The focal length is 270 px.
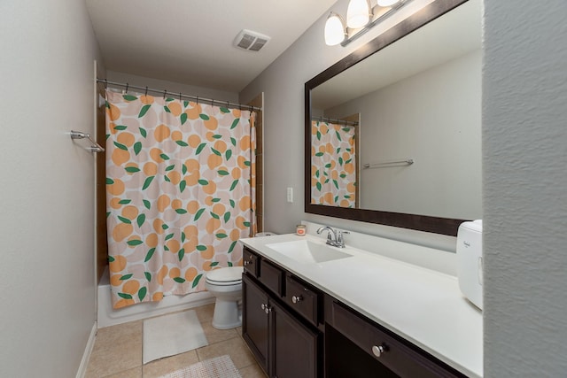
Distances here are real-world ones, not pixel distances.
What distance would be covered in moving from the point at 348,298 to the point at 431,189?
2.20 feet

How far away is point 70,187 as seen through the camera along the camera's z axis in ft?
4.66

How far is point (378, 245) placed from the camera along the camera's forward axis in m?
1.46

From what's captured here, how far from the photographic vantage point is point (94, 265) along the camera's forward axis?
2088mm

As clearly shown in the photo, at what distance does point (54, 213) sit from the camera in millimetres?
1162

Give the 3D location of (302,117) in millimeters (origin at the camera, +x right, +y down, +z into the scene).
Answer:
(156, -586, 2170)

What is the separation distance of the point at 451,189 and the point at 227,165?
209 centimetres

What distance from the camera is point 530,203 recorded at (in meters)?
0.29

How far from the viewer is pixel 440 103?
1189 mm

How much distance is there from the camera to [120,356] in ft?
6.07

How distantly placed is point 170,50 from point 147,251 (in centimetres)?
184

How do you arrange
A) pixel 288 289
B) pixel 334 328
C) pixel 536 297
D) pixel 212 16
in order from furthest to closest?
pixel 212 16
pixel 288 289
pixel 334 328
pixel 536 297

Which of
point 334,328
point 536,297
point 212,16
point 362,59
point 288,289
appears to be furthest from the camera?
point 212,16

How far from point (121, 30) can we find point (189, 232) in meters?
1.79

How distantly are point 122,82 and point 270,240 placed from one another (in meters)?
2.52

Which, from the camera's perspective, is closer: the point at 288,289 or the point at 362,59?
the point at 288,289

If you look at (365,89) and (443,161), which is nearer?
(443,161)

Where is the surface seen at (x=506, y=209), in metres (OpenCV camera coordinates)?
(0.26, 0.02, 0.31)

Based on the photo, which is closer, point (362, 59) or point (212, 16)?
point (362, 59)

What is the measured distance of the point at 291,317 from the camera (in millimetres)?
1253

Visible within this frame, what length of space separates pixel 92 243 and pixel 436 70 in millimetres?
2506

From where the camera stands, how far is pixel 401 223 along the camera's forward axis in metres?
1.35

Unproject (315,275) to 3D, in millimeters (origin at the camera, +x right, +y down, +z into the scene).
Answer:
(137, 368, 1124)
